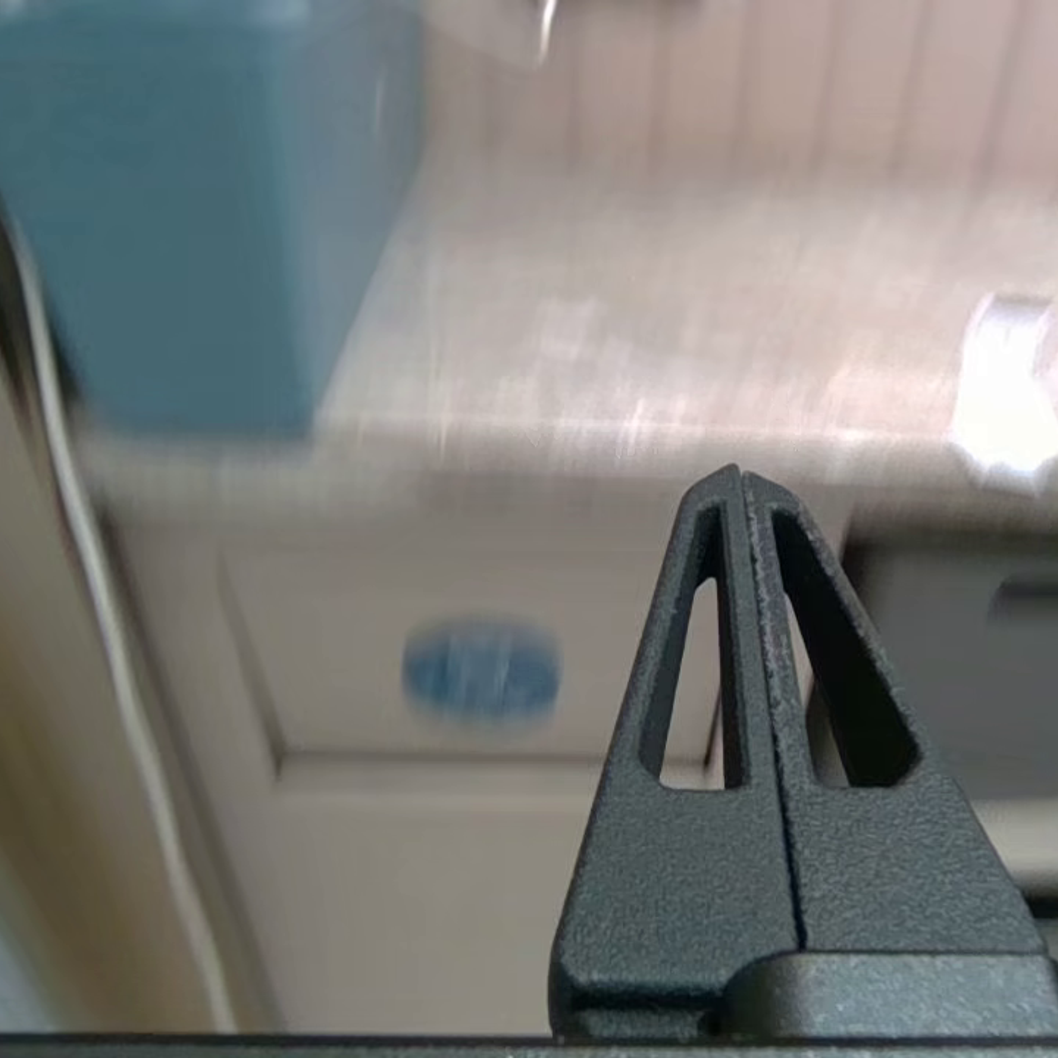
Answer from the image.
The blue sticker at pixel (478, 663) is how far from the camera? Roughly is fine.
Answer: I'd estimate 24 in.
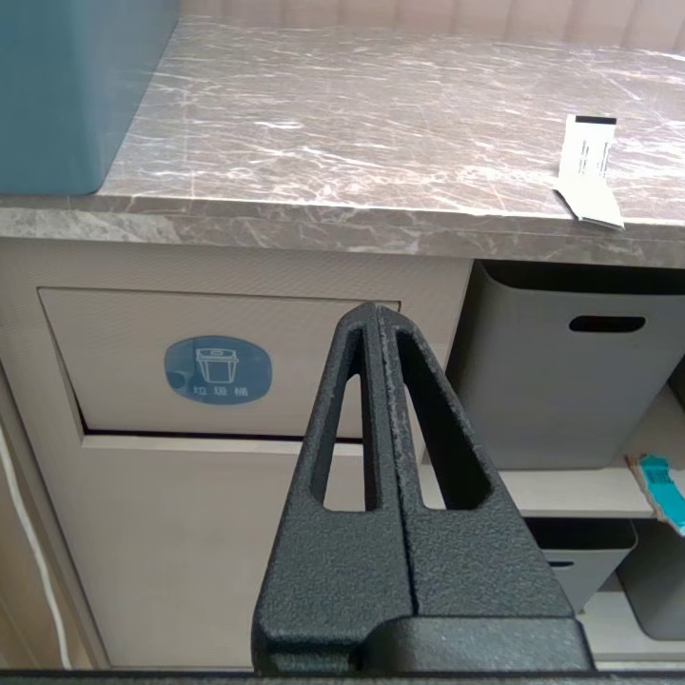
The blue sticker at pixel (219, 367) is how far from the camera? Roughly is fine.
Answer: I'd estimate 23 in.
